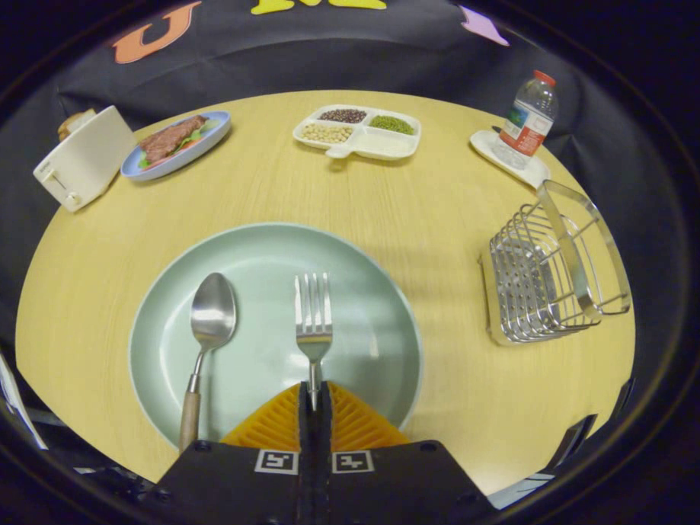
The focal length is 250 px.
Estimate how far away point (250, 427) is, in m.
0.086
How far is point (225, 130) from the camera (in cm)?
27.1
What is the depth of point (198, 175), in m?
0.248
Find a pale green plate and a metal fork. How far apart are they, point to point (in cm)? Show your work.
Pale green plate: at (362, 259), depth ≈ 16.1 cm
Metal fork: at (313, 316), depth ≈ 16.2 cm
Offset in the image plane ≈ 5.5 cm
Depth offset = 16.2 − 16.1 = 0.1 cm
Total distance = √(offset in the image plane² + depth offset²) = √(5.5² + 0.1²) = 5.5 cm
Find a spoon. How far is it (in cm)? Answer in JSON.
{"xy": [208, 328], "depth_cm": 15.5}
